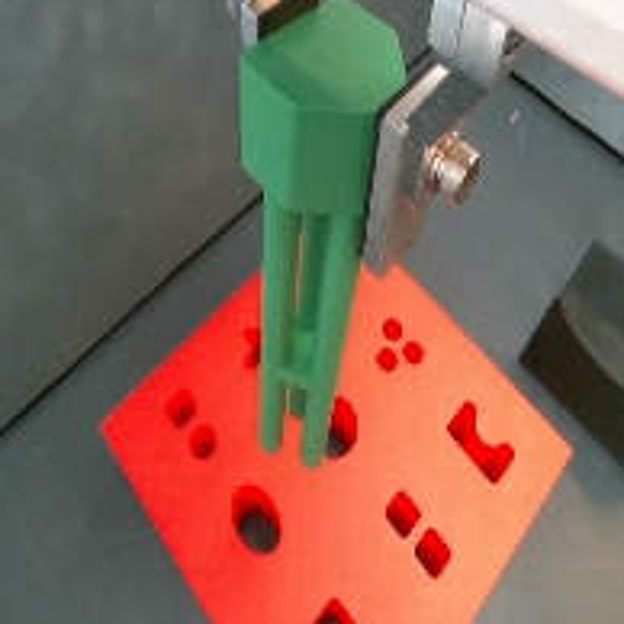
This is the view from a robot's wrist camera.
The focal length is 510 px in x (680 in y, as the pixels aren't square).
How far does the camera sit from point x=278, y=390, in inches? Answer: ~8.1 inches
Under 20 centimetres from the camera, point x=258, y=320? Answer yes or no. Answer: no
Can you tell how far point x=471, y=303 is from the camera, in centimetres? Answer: ~45.3 centimetres
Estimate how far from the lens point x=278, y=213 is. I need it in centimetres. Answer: ~15.8 centimetres
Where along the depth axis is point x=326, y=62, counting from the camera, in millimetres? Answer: ~130 millimetres
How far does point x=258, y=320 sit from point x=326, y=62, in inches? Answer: ~10.2 inches
